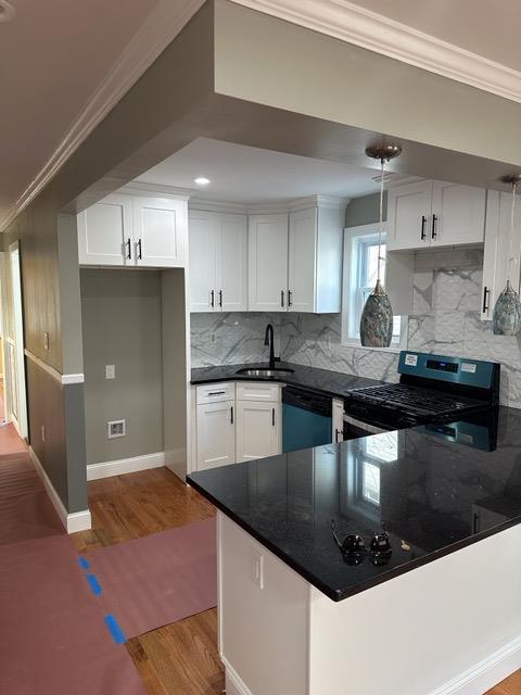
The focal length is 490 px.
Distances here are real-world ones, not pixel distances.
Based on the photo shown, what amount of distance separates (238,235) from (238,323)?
821 mm

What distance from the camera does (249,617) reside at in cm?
172

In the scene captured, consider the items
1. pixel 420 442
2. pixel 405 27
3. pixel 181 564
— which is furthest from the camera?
pixel 181 564

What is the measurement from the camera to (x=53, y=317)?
3348mm

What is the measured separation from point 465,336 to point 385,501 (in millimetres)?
1843

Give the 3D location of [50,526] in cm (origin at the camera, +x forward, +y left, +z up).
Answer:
(338, 145, -123)

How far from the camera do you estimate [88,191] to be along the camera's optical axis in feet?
7.70

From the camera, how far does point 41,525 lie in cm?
340

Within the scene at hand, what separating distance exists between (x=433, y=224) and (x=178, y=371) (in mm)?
2248

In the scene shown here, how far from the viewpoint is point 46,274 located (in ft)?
11.4

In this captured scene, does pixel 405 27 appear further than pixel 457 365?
No

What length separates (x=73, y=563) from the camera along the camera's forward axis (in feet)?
9.57

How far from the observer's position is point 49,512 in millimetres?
3600

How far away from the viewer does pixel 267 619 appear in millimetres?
1619

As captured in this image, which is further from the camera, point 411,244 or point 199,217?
point 199,217

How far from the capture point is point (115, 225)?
3.53 metres

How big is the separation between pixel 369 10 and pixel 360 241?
277 cm

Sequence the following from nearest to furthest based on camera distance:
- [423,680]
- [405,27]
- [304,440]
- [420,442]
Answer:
[405,27]
[423,680]
[420,442]
[304,440]

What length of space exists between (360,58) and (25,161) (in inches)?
88.9

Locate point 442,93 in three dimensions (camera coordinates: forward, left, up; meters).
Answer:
(1.59, -0.59, 0.82)

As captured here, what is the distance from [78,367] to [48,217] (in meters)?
1.01

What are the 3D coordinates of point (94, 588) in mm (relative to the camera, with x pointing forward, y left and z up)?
(2680, 905, -1314)

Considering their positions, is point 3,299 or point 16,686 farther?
point 3,299
